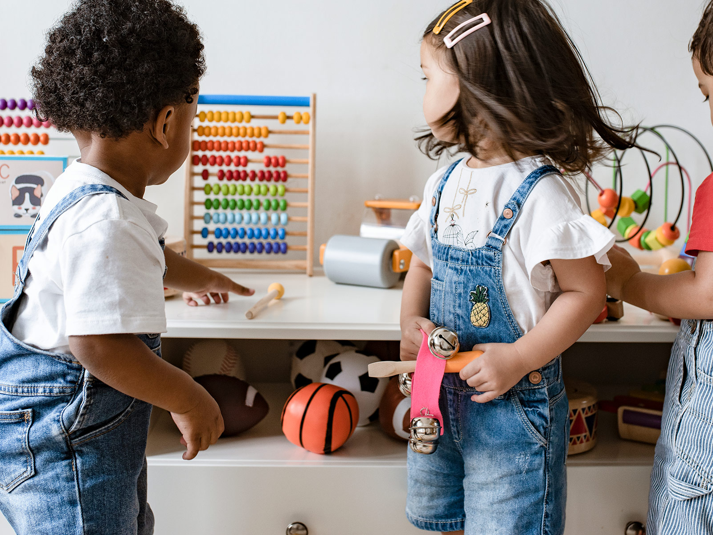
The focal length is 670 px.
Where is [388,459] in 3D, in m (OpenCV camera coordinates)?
(0.06, 0.34, 1.19)

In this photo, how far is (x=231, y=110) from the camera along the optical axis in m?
1.65

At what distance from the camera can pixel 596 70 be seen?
158 cm

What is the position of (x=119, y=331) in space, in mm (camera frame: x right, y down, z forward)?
(-253, 68, 738)

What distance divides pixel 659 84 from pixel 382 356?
95 cm

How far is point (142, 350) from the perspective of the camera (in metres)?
0.78

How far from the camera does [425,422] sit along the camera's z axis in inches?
34.9

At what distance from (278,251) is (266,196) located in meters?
0.15

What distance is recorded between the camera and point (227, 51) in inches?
63.9

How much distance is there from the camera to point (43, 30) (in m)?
1.61

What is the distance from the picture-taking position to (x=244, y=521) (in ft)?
3.89

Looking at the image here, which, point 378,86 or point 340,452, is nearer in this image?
point 340,452

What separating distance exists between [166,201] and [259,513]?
0.83m

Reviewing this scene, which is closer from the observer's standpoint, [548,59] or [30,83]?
[548,59]

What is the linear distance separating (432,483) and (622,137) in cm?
70

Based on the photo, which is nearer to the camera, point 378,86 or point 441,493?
point 441,493

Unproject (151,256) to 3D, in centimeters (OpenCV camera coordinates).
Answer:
(-24, -1, 80)

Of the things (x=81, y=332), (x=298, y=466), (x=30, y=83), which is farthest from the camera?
(x=30, y=83)

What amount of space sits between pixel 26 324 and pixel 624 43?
1.42 m

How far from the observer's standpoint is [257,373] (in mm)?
1662

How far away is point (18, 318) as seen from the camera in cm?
85

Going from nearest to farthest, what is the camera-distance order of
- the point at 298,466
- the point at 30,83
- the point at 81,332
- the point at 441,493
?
the point at 81,332 → the point at 441,493 → the point at 298,466 → the point at 30,83

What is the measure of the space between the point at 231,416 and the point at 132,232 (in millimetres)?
593
